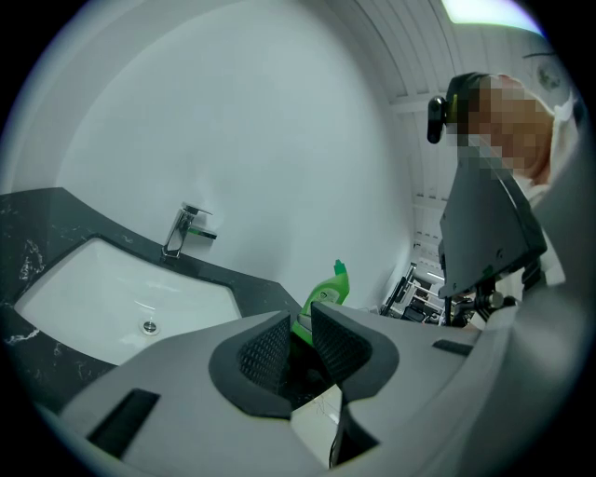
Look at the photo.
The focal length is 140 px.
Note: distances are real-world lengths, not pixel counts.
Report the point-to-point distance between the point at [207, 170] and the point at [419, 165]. 245.1 cm.
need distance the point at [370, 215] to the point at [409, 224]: 194.7 cm.
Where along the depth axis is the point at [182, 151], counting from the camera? 32.3 cm.
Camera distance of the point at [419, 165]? 152.1 cm.
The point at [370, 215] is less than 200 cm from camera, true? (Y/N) Y.
